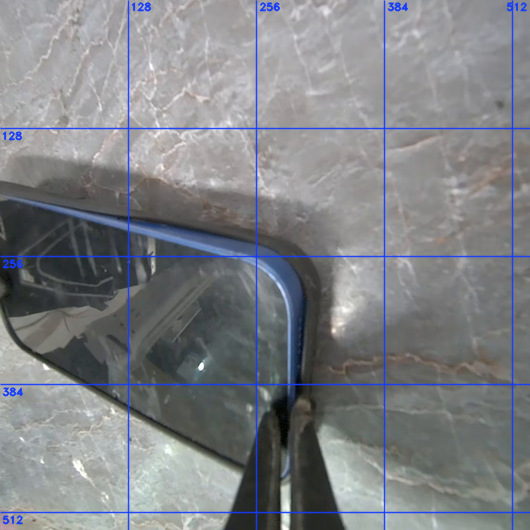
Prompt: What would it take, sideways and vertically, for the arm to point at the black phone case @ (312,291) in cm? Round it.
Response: 1 cm to the right, then 3 cm up.

